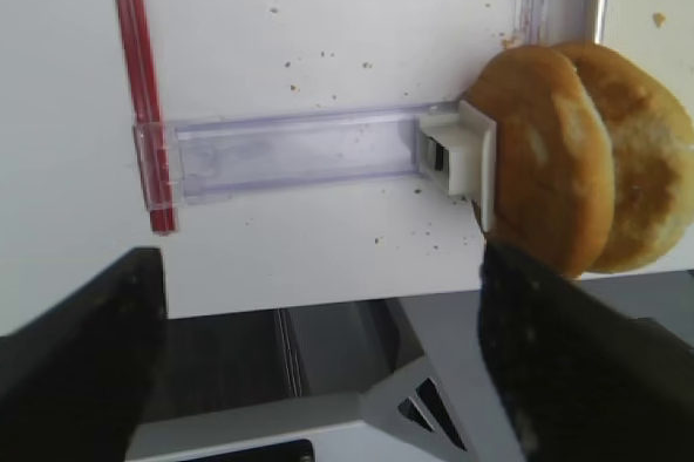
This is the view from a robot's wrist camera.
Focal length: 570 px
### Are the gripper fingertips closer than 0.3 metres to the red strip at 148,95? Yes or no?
yes

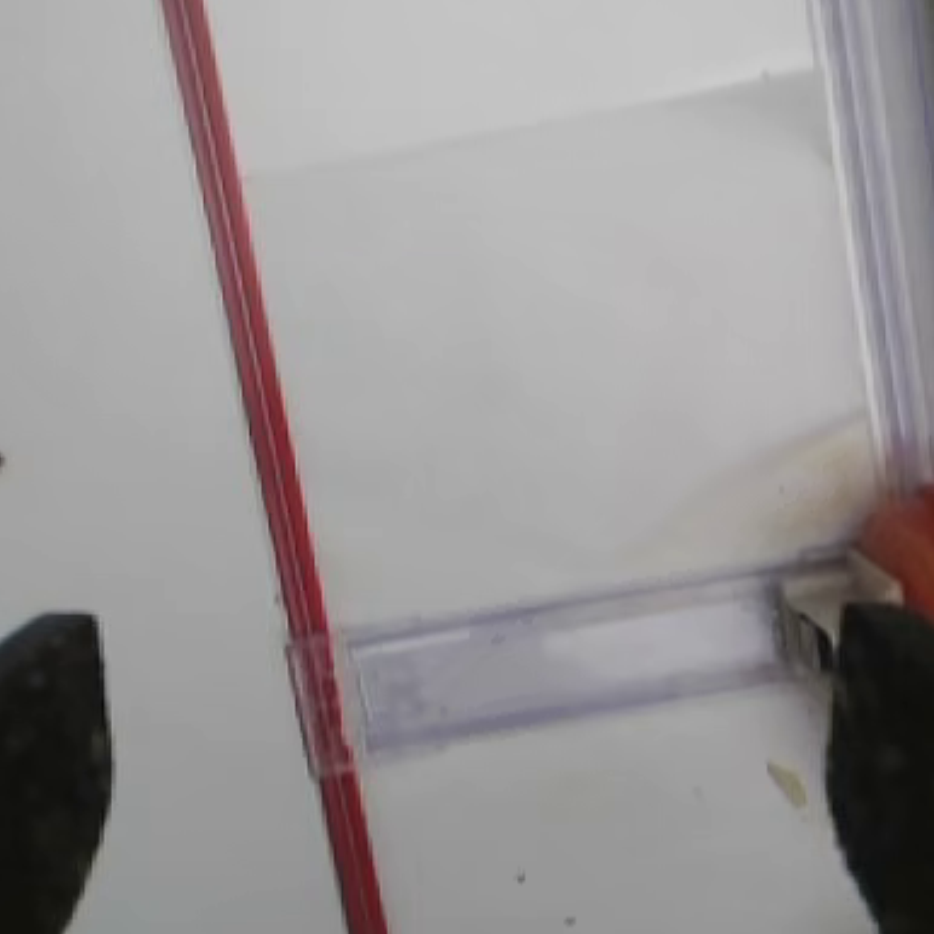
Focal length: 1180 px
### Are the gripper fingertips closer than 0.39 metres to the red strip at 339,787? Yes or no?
yes

